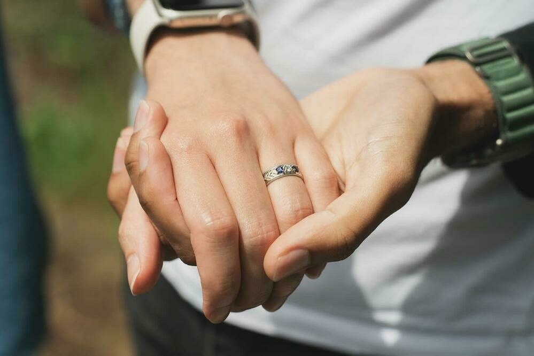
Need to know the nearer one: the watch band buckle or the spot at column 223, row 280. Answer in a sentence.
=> That's the spot at column 223, row 280.
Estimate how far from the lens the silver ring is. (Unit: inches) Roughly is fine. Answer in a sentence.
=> The silver ring sits about 16 in away.
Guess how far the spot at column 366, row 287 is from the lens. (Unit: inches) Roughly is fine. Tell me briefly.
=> Roughly 19 in.
